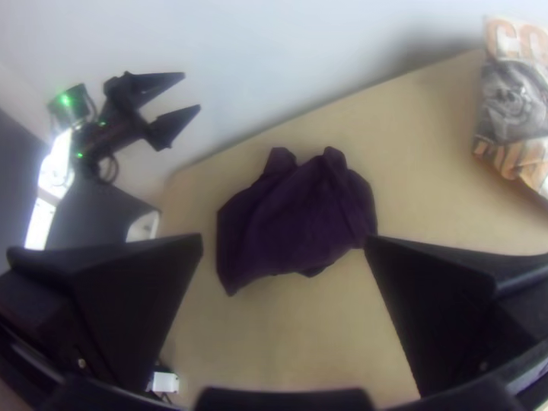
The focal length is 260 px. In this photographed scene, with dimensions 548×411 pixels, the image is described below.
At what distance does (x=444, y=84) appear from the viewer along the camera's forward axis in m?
0.365

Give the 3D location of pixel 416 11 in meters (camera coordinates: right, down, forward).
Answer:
(0.313, -0.417, 0.389)

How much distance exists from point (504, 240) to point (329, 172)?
28.0 centimetres

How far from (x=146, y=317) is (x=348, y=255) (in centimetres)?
35.5

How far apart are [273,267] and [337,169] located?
19.7cm

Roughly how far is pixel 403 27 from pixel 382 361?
2.130 ft

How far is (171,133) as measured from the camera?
37.5 centimetres

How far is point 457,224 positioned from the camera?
0.941 feet

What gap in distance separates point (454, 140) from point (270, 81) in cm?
50.6

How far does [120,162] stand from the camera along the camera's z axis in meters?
1.246

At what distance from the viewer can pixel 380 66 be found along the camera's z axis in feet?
1.820

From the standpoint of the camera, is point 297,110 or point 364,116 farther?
point 297,110

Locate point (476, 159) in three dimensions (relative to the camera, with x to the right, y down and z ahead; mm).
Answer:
(293, -58, 291)

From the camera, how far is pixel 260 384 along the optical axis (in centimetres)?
38.2

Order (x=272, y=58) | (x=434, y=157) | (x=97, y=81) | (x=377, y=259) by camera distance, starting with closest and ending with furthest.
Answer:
(x=377, y=259) < (x=434, y=157) < (x=272, y=58) < (x=97, y=81)

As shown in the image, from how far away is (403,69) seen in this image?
1.788ft

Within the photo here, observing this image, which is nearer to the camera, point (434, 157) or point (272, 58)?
point (434, 157)

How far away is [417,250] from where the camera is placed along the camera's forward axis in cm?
7.0

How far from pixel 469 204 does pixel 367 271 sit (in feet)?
0.569

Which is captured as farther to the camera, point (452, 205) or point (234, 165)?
point (234, 165)

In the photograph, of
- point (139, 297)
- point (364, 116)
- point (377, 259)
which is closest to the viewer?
point (139, 297)

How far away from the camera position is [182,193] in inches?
34.07

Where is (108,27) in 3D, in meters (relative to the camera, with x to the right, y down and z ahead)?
(-0.487, -0.485, 0.501)
